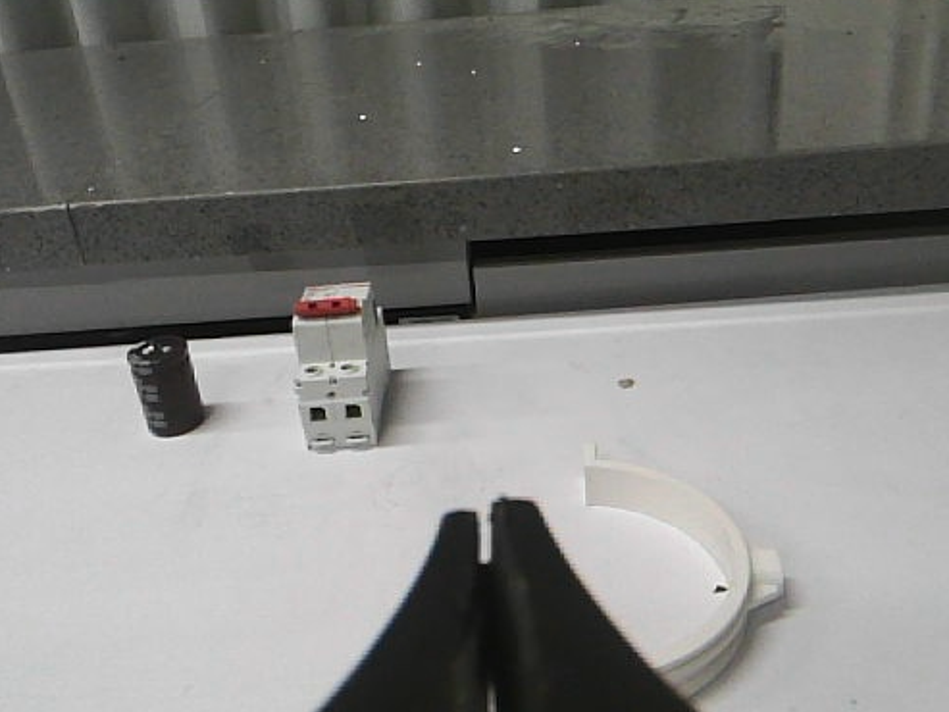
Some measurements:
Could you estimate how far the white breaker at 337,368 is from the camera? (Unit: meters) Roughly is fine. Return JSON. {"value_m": 0.46}
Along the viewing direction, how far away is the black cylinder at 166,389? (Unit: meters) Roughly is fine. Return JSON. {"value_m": 0.49}
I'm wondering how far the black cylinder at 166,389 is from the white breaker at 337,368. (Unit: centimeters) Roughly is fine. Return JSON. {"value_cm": 10}
